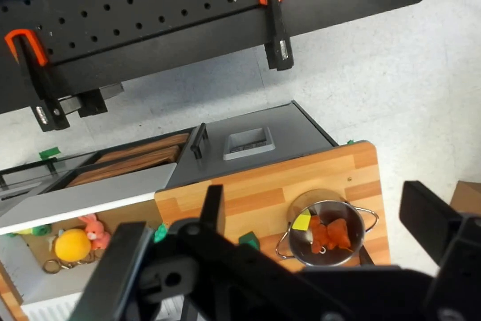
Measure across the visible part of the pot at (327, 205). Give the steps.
Real span ≈ 14.0 cm
Edge pixels: (286, 213), (358, 250)
Span in pixels = √((358 - 286)² + (250 - 213)²) = 81 px
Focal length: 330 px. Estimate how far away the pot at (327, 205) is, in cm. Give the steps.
Depth = focal length · real span / span in pixels = 330 · 14.0 / 81 = 57.0 cm
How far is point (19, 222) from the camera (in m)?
0.620
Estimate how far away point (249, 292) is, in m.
0.082
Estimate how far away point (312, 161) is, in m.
0.569
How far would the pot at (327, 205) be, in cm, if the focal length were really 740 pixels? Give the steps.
Depth = focal length · real span / span in pixels = 740 · 14.0 / 81 = 127.9 cm
